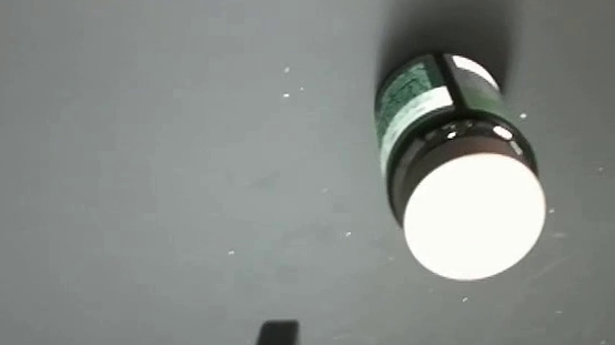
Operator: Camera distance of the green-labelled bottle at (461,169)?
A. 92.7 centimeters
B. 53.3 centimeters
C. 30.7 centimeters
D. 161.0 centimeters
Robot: C.
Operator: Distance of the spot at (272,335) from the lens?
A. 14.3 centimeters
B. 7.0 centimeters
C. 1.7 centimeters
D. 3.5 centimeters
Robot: A.
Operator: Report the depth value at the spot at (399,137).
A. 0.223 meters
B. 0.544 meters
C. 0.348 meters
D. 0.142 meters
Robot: C.
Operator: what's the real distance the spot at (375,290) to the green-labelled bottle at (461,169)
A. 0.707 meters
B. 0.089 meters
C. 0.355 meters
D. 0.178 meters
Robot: D.
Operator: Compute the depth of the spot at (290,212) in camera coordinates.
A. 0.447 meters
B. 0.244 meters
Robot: A.
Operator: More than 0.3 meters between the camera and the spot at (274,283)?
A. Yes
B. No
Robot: A.
